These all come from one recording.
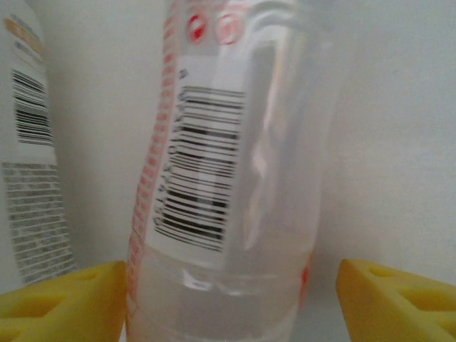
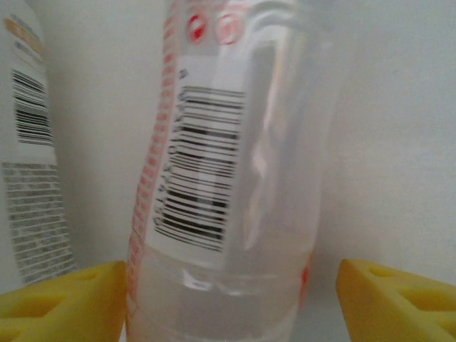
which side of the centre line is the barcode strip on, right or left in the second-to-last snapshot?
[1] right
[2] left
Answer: [2] left
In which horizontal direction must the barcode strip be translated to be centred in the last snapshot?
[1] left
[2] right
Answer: [2] right
